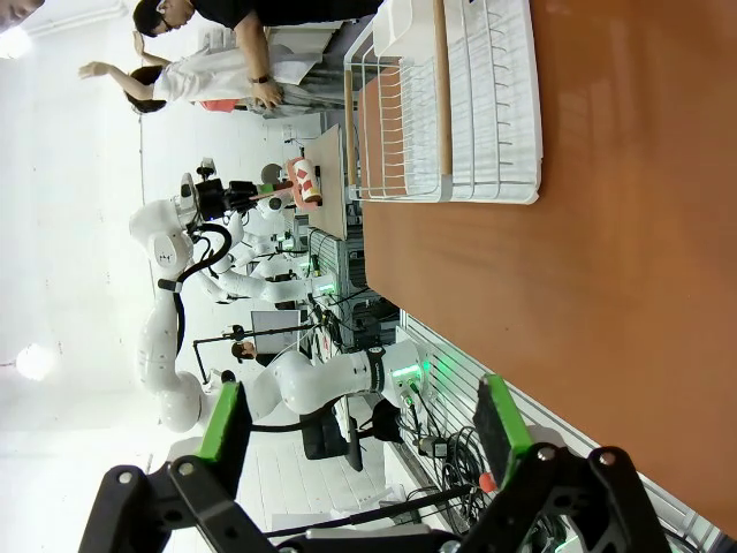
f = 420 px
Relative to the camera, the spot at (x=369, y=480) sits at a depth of 2.58 m.
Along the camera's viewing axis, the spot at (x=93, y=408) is 3.10 m out.
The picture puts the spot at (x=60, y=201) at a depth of 2.83 m.
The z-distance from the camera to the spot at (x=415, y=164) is 0.83 m.
